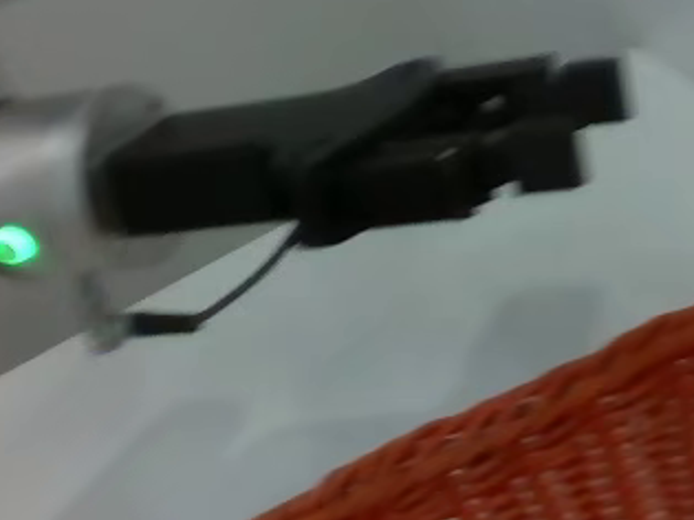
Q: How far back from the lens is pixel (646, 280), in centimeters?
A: approx. 58.7 cm
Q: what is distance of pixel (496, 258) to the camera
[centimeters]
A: approx. 65.7 cm
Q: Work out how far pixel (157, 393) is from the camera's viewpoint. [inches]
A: approx. 27.8 in
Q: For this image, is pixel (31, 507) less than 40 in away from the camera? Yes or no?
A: yes
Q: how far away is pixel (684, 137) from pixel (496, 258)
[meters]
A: approx. 0.116 m
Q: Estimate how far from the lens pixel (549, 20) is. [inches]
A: approx. 32.1 in
